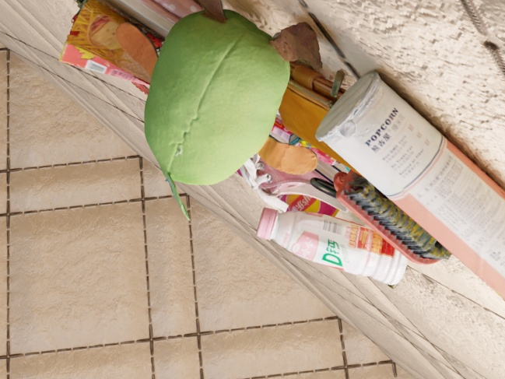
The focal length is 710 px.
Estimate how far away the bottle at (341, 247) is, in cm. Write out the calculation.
Edges: (259, 219), (407, 265)
Real size across the line of sight ≈ 20.4 cm
Size in the image = √((407 - 259)² + (265 - 219)²) = 155 px
Depth = focal length · real size / size in the image = 710 · 20.4 / 155 = 93.4 cm
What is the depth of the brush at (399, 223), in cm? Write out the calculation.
Edges: (335, 174), (438, 261)
Real size across the line of sight ≈ 14.3 cm
Size in the image = √((438 - 335)² + (261 - 174)²) = 135 px
Depth = focal length · real size / size in the image = 710 · 14.3 / 135 = 75.2 cm
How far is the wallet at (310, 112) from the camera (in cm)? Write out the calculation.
Edges: (339, 70), (353, 172)
Real size across the line of sight ≈ 9.7 cm
Size in the image = √((353 - 339)² + (172 - 70)²) = 103 px
Depth = focal length · real size / size in the image = 710 · 9.7 / 103 = 66.9 cm
